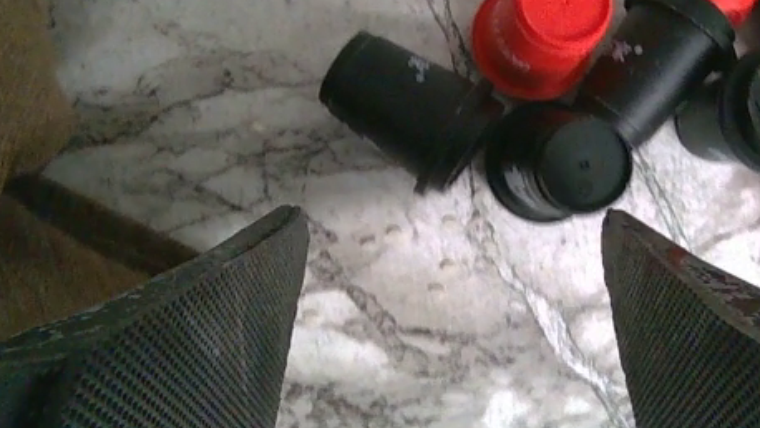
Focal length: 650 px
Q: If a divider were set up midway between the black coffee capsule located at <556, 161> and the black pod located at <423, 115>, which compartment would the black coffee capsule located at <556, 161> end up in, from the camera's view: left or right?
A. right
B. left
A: A.
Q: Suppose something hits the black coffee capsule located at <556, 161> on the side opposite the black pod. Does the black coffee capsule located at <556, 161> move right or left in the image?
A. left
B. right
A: A.
